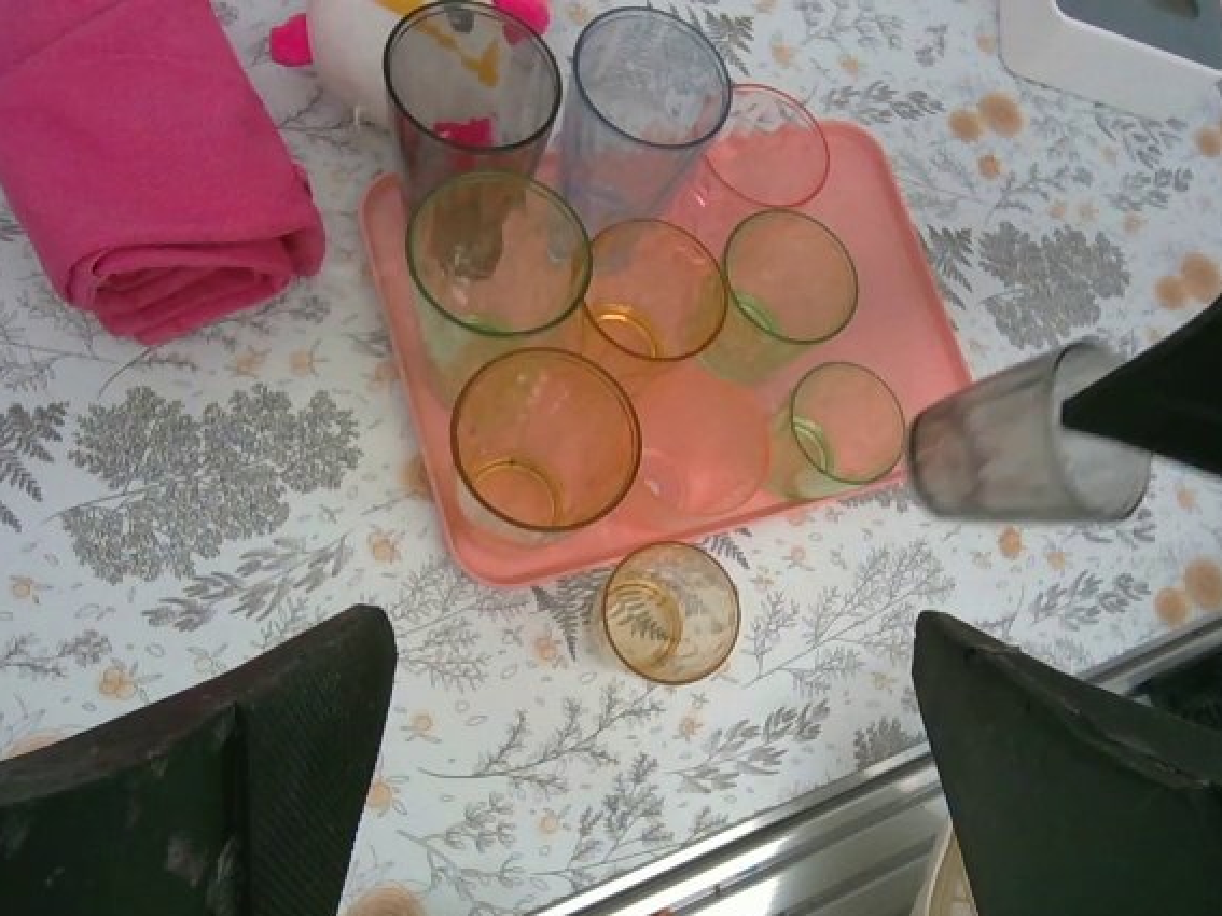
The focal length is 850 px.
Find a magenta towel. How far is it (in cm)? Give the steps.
Pixel: (160, 195)
Endpoints: (9, 201), (248, 82)
Size in the image = sqrt((248 - 9)^2 + (201 - 82)^2) = 267 px
True size: about 13.7 cm
Depth = focal length * true size / size in the image = 850 * 13.7 / 267 = 43.6 cm
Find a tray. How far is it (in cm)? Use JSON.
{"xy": [897, 335], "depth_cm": 59.8}
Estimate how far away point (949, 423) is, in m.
0.39
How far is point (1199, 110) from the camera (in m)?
0.75
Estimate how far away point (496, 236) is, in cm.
42.3
